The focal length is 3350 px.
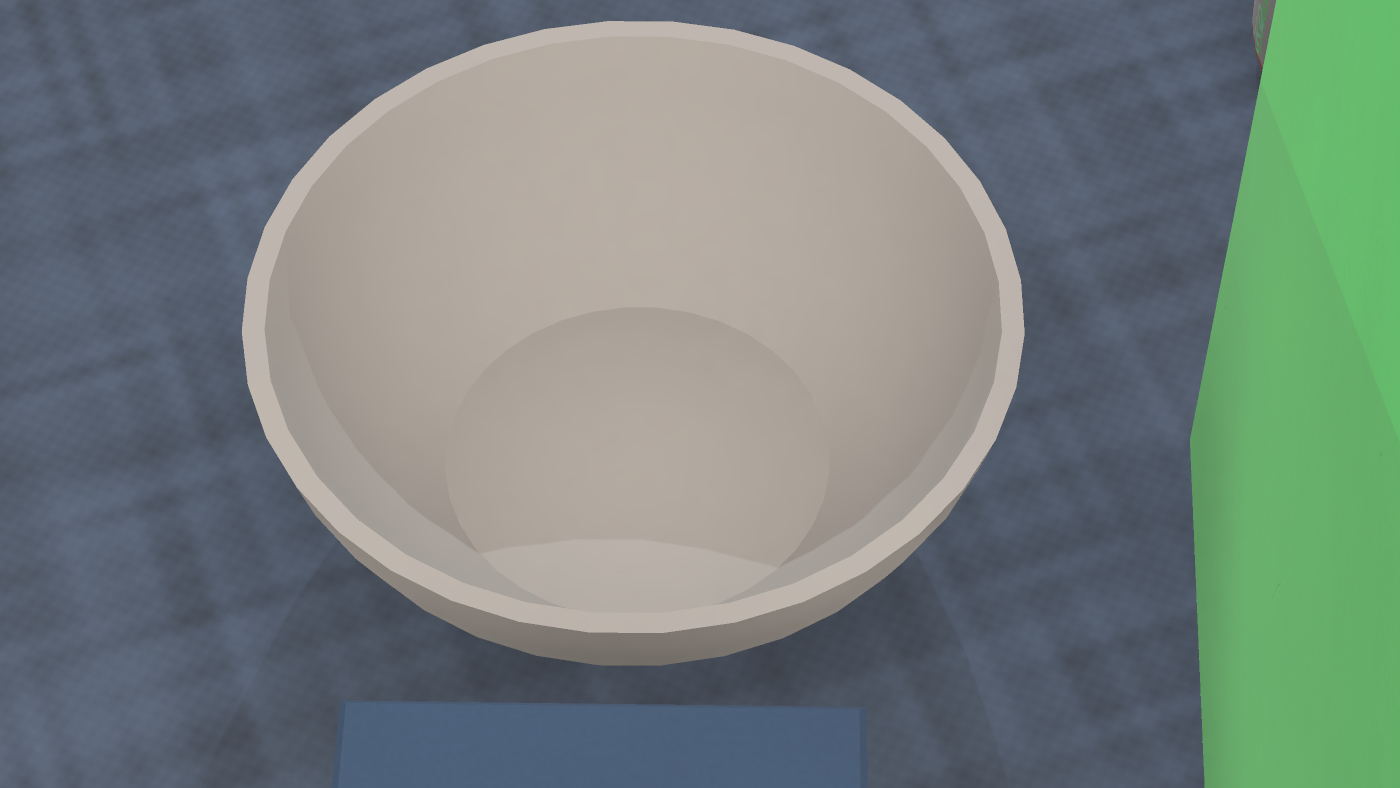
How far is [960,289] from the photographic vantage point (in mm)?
461

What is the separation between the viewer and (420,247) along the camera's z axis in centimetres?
47.8

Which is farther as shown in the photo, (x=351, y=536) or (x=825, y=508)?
(x=825, y=508)

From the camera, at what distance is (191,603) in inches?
18.26

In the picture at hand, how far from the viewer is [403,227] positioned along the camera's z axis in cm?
47.6

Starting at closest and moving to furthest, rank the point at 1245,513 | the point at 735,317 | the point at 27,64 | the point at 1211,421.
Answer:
the point at 1245,513, the point at 1211,421, the point at 735,317, the point at 27,64

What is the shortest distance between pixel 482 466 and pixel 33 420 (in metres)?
0.07

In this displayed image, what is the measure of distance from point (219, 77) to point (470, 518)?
0.10 metres

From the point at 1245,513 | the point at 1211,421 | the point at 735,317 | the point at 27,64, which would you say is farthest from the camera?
the point at 27,64

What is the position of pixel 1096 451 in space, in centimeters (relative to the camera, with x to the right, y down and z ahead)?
(5.7, 0.8, 47.9)

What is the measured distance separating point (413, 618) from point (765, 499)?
0.05 m

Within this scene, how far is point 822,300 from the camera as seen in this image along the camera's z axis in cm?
48.2

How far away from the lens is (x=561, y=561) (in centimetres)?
46.3

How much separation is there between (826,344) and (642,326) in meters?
0.03

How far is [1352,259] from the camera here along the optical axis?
1.123 feet

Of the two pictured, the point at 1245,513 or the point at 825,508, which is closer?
the point at 1245,513

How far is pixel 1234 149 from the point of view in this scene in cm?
51.4

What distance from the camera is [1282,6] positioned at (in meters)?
0.40

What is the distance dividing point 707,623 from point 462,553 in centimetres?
5.7

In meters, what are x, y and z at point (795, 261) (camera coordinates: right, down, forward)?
(0.014, -0.019, 0.484)

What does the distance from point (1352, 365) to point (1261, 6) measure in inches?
7.28

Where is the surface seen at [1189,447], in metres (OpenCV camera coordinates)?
(0.070, 0.008, 0.480)

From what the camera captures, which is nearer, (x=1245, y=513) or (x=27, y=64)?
(x=1245, y=513)
